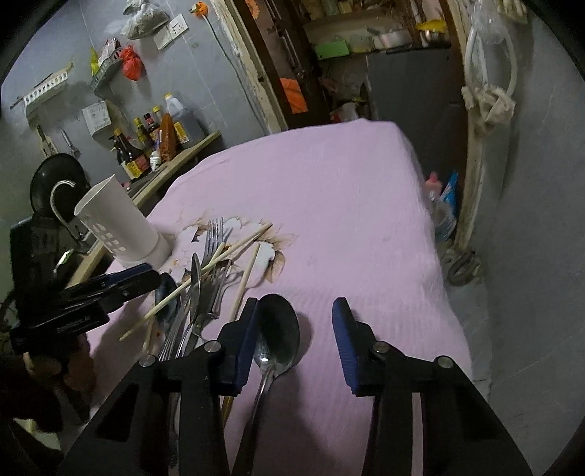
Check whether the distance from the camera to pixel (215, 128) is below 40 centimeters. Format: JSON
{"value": false}
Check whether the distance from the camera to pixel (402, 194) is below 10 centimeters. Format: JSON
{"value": false}
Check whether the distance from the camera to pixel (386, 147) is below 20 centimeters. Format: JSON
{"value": false}
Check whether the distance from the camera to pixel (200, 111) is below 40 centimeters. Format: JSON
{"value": false}
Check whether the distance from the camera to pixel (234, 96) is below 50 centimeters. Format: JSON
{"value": false}
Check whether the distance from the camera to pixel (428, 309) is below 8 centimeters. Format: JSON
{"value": false}
